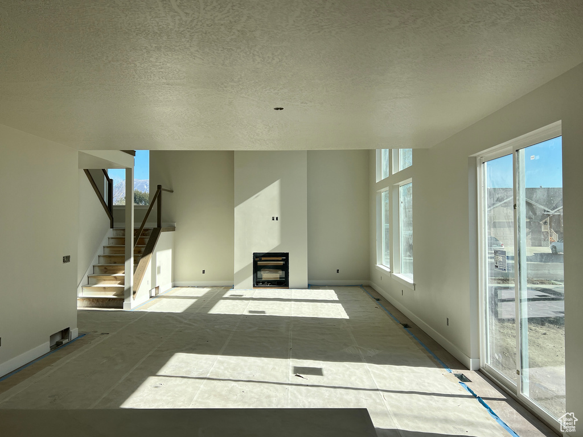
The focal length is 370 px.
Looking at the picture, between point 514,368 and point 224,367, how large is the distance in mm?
2848

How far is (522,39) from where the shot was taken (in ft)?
6.63

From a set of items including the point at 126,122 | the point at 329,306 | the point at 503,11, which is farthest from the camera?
the point at 329,306

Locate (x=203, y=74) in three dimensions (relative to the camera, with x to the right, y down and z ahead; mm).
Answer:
(-592, -971, 2508)

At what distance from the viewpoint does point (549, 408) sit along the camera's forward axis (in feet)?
9.42

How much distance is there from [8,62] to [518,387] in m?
4.53

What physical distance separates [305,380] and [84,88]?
3.21 m

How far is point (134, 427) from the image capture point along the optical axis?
178 centimetres

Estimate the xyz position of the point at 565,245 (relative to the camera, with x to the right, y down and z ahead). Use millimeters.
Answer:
(1877, 186, 2559)

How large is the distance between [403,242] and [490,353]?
3153mm

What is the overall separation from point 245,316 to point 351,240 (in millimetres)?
4078

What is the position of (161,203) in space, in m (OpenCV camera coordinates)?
(-3.13, -0.35, 9.00)

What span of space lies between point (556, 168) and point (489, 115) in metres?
0.94

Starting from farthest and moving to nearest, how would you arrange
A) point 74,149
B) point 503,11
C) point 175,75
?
point 74,149, point 175,75, point 503,11

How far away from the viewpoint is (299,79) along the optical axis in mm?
2615

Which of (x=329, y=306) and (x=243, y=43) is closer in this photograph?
(x=243, y=43)

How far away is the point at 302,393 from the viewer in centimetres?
342

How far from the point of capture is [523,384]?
321 cm

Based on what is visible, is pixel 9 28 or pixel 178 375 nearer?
pixel 9 28

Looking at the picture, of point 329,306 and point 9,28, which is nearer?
point 9,28

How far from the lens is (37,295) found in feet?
14.2

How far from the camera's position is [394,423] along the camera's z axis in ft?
9.52

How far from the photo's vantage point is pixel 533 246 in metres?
3.11
